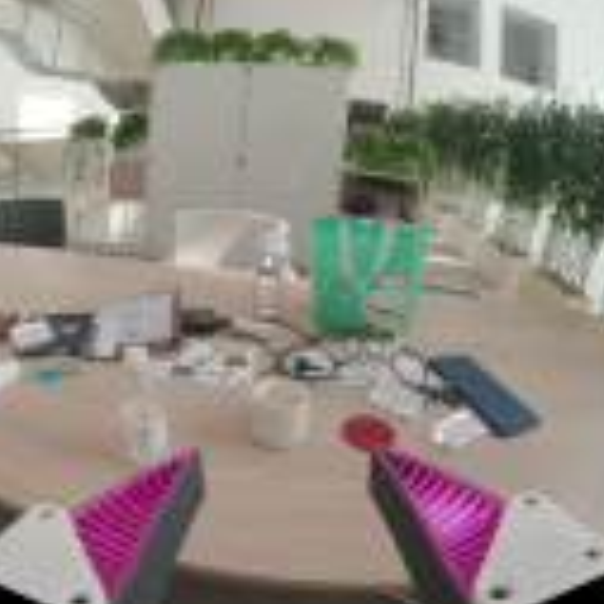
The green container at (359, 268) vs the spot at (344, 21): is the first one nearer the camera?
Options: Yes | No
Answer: Yes
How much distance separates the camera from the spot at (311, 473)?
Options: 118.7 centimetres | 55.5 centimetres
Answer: 55.5 centimetres
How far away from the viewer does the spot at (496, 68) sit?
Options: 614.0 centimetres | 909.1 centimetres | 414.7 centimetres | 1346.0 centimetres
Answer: 614.0 centimetres
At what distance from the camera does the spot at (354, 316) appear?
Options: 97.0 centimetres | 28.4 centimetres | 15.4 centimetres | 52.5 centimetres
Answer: 97.0 centimetres
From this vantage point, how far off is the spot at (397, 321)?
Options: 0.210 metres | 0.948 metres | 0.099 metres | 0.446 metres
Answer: 0.948 metres
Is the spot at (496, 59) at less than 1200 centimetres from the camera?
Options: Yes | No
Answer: Yes
